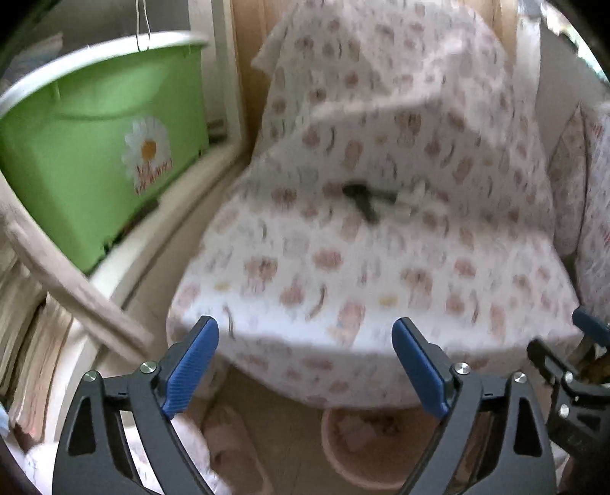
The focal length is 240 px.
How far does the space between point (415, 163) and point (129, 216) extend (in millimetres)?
426

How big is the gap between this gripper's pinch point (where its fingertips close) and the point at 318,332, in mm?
76

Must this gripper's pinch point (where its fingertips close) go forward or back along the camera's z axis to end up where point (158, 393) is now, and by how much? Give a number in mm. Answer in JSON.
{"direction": "back", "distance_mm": 74}

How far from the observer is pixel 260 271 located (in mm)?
249

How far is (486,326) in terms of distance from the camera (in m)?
0.179

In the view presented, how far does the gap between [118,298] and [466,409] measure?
0.327m

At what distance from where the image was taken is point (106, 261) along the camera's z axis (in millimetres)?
243

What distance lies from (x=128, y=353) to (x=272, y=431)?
0.412 metres

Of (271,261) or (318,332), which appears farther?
(271,261)

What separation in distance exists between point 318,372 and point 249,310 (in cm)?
9.7

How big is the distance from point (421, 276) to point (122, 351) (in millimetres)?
362

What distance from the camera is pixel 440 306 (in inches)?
8.01

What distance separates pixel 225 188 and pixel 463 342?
476 millimetres

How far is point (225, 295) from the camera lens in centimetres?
22.8

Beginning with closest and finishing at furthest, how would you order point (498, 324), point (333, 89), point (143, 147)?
point (498, 324), point (143, 147), point (333, 89)

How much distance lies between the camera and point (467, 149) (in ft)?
0.803

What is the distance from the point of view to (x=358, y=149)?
0.288 metres

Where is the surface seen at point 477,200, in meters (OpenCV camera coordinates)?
(0.280, -0.087, 0.294)

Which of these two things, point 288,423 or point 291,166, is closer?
point 291,166

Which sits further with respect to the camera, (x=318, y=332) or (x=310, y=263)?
(x=310, y=263)

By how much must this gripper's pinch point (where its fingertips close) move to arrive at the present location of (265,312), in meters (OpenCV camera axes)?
(-0.035, 0.020, 0.083)

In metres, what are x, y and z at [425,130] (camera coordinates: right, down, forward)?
(0.161, -0.164, 0.248)

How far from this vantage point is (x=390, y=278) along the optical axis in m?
0.233

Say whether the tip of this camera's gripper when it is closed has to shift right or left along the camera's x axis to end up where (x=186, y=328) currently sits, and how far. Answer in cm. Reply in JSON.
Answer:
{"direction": "left", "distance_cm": 12.2}

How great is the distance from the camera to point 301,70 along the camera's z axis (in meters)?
0.353

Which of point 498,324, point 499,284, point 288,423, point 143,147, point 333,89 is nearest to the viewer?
point 498,324

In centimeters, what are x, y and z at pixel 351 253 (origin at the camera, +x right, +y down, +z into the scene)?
(5.4, -0.1, 26.0)
